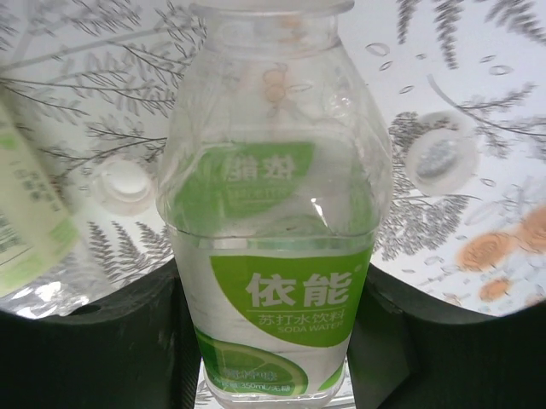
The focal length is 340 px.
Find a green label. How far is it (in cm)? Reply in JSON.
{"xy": [300, 300], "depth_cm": 8.7}
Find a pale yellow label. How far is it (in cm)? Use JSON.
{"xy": [38, 232], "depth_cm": 13.7}
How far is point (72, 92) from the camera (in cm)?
14.7
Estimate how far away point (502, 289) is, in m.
0.225
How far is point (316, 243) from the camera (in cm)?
7.9
